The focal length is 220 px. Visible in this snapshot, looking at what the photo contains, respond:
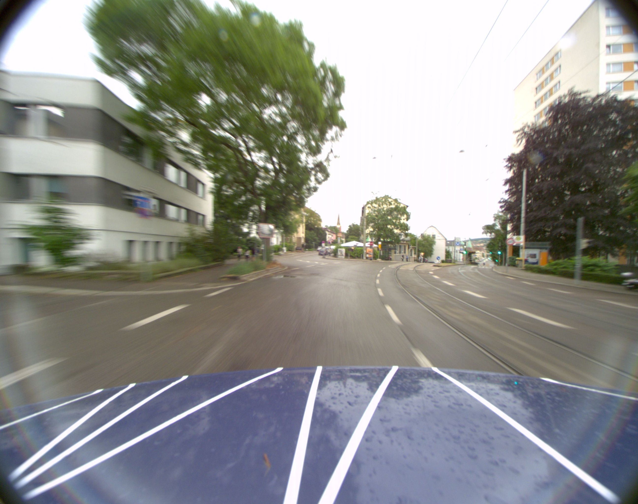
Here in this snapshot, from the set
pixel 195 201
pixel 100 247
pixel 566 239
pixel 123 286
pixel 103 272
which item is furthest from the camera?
pixel 566 239

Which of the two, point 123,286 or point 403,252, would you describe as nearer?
point 123,286

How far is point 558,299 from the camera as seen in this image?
28.6 feet

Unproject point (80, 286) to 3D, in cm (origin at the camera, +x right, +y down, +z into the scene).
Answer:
(-830, 111, 777)

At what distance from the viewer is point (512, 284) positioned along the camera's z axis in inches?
482

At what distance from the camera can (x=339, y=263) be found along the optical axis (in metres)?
22.1

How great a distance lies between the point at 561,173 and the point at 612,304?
2563 centimetres

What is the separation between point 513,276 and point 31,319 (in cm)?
2396

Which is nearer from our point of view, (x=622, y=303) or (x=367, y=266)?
(x=622, y=303)

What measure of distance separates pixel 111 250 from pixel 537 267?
102 feet

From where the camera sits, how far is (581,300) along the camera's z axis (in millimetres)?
8771

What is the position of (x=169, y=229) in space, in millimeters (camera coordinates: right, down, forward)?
(-11833, -1947, 17639)

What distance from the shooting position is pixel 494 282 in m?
13.2

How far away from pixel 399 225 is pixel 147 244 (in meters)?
41.7

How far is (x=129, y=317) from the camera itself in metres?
5.24

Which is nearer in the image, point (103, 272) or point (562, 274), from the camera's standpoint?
point (103, 272)

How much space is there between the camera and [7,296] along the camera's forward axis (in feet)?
21.3

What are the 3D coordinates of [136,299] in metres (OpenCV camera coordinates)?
(-5.73, 1.41, 7.00)

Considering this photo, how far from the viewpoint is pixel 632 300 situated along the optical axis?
936 centimetres

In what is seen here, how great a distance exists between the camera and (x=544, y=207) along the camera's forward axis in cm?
2494

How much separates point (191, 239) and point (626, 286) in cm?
3204

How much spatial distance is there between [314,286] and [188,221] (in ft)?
55.8

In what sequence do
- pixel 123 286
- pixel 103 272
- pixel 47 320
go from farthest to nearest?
pixel 103 272
pixel 123 286
pixel 47 320
